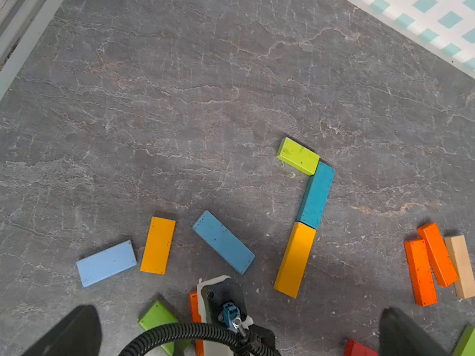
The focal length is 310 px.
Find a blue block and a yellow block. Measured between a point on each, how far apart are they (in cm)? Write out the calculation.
Blue block: pixel (209, 229), depth ≈ 39.2 cm
Yellow block: pixel (292, 271), depth ≈ 41.3 cm
Offset across the image ≈ 12.3 cm
Depth offset = 41.3 − 39.2 = 2.1 cm
Distance = √(offset across the image² + depth offset²) = √(12.3² + 2.1²) = 12.5 cm
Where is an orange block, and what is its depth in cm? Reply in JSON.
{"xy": [438, 254], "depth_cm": 48.5}
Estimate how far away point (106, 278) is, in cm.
34.7
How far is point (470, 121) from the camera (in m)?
0.590
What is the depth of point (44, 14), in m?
0.400
